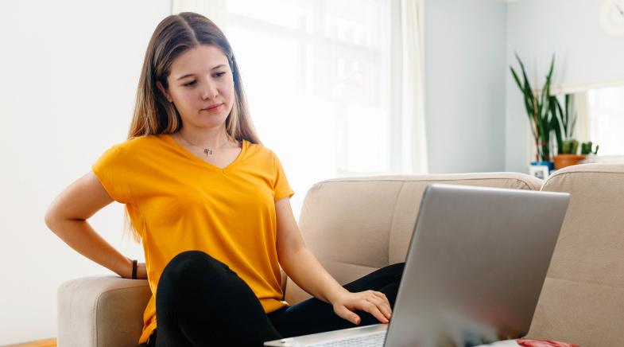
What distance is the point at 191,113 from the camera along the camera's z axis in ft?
4.25

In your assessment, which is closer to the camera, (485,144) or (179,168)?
(179,168)

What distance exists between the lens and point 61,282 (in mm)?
2629

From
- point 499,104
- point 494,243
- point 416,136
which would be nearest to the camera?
point 494,243

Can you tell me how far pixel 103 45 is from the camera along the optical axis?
2789 mm

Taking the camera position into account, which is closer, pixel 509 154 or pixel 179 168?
pixel 179 168

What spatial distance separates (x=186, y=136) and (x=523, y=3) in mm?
4773

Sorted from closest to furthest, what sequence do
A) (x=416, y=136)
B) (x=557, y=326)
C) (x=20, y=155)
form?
(x=557, y=326) → (x=20, y=155) → (x=416, y=136)

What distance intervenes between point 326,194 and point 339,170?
229cm

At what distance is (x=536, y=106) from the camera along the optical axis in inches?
195

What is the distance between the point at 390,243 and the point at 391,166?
9.65ft

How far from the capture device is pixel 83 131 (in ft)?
8.94

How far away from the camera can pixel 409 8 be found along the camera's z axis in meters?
4.39

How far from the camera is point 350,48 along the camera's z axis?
161 inches

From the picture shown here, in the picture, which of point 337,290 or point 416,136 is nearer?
point 337,290

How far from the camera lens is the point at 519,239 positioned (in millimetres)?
840

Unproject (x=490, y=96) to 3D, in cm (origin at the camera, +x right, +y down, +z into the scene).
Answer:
(167, -72, 526)

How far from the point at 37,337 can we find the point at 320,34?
2494 millimetres

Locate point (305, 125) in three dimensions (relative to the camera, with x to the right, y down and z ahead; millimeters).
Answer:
(-42, -318, 3723)

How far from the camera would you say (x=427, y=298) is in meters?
0.77

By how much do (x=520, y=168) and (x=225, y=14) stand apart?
10.9 ft

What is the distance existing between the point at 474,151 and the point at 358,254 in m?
3.86

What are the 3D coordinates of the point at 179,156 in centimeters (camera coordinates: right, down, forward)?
(-31, -4, 131)
